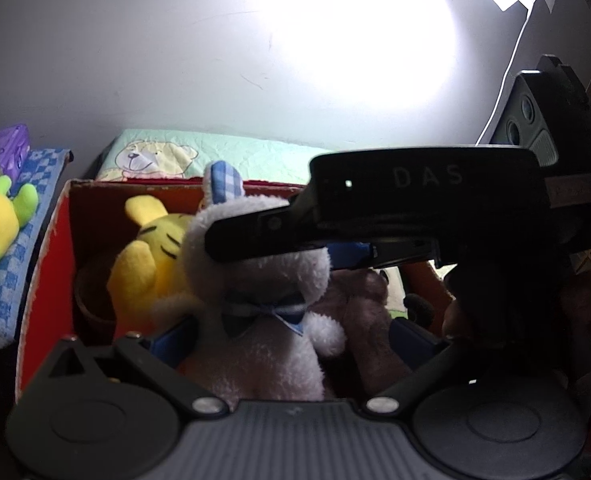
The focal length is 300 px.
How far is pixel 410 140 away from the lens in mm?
769

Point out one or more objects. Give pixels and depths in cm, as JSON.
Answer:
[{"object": "white plush rabbit", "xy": [265, 340], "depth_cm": 12.7}, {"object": "red cardboard box", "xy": [45, 268], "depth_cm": 12.5}, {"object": "brownish-pink plush", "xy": [365, 312], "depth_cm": 17.6}, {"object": "yellow striped plush", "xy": [149, 256], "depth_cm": 14.4}]

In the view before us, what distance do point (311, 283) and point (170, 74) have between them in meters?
0.552

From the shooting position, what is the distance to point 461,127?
2.561 feet

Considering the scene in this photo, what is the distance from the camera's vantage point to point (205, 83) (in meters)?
0.520

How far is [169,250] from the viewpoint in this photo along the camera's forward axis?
16.2 cm

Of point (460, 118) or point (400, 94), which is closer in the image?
point (400, 94)

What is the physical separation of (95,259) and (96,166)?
0.480 metres

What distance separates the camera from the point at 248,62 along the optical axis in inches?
20.28

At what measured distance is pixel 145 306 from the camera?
5.23 inches

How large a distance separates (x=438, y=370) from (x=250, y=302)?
0.082 m

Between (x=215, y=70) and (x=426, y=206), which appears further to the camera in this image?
(x=215, y=70)

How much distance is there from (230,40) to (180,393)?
1.962ft

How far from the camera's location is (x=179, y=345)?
107 mm

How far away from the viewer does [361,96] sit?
25.10 inches

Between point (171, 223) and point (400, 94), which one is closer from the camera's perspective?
point (171, 223)

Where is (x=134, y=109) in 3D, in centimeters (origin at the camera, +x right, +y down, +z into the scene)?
(-33.0, -26.9, 50.1)

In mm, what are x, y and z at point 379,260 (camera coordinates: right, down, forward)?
(50, 12, 172)
